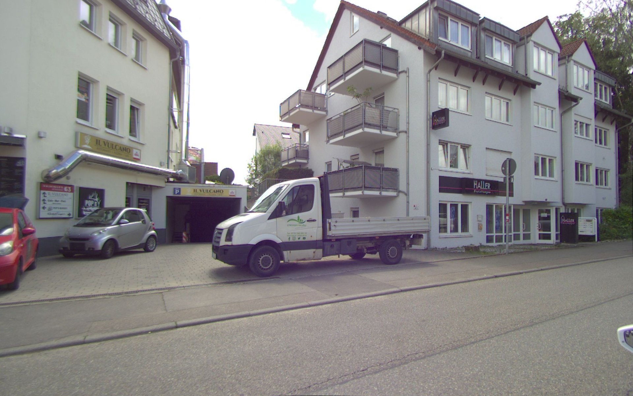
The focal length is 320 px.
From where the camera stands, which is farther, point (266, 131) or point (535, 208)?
point (266, 131)

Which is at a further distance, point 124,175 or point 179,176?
point 179,176

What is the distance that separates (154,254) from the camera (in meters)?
9.98

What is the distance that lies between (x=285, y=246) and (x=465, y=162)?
11.1 meters

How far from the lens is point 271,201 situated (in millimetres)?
7574

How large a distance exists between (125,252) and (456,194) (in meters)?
13.2

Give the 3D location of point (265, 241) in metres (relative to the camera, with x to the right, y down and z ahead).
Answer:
(-1.27, 0.93, 7.79)

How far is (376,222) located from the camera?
28.9 feet

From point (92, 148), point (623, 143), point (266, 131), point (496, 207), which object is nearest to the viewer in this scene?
point (92, 148)

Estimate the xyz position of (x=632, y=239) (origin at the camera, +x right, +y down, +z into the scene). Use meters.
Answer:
(14.87, 1.76, 15.39)

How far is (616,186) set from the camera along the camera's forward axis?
2489 cm

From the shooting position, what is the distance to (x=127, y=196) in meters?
14.3

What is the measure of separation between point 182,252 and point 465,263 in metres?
8.58

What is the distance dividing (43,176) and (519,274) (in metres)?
13.6

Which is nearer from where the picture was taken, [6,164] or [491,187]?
[6,164]

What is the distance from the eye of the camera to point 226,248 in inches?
281

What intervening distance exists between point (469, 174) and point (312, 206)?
10.2 m

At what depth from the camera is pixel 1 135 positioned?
8.54 metres

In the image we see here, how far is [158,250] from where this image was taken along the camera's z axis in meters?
10.8

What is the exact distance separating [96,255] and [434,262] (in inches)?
384

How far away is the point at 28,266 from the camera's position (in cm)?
778

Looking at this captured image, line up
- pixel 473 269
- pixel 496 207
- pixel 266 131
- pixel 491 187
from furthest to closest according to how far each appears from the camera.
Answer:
pixel 266 131, pixel 496 207, pixel 491 187, pixel 473 269

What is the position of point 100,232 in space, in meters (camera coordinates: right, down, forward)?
(-6.44, 0.92, 9.58)
